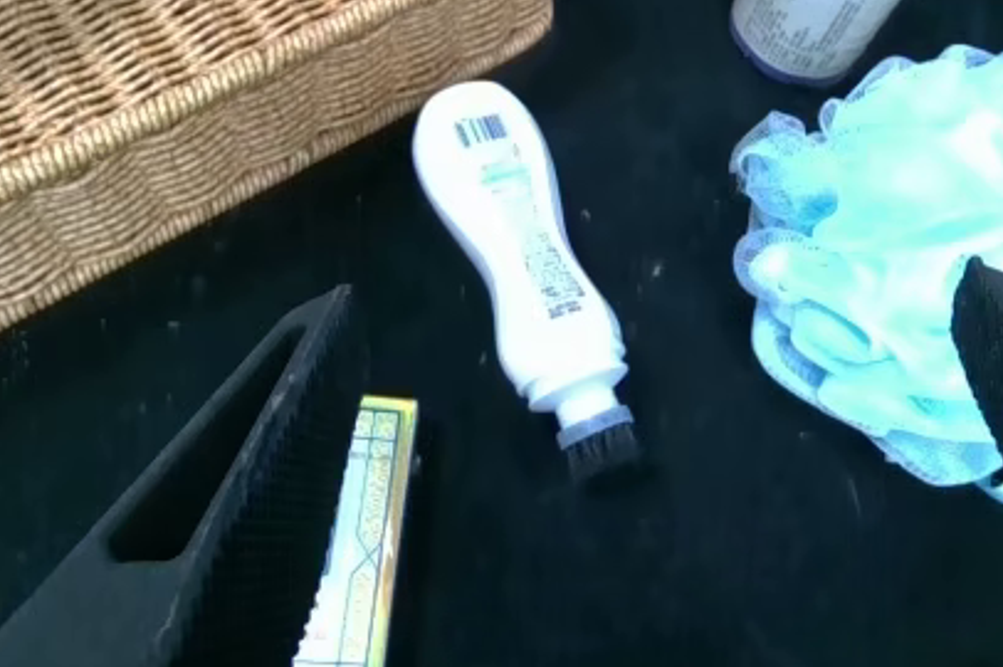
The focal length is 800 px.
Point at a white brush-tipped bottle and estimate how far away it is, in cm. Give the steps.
Pixel: (480, 154)
Edge pixels: (450, 90), (617, 464)
Size in pixels = √((617 − 450)² + (464 − 90)²) = 410 px
True size ≈ 14.6 cm
Distance from the camera = focal length × true size ÷ size in pixels = 800 × 14.6 ÷ 410 = 28.5 cm
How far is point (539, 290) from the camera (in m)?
0.268
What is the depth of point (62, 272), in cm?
26.3
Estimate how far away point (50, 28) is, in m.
0.295
